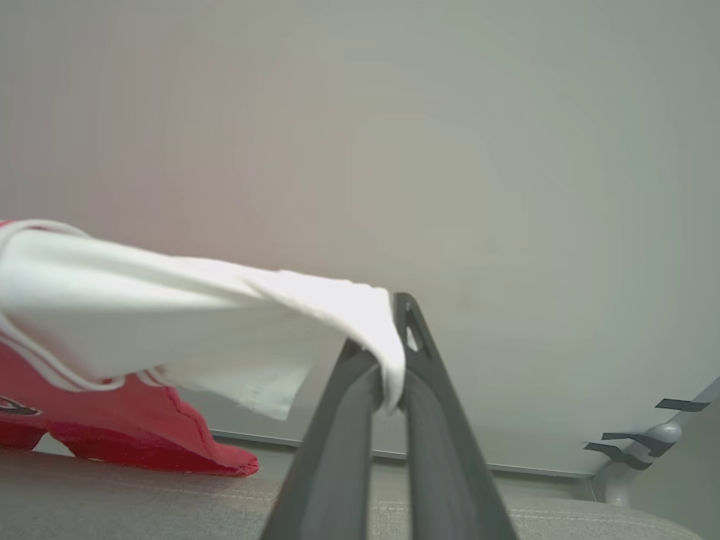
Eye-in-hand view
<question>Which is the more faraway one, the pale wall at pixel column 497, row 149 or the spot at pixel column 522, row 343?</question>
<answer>spot at pixel column 522, row 343</answer>
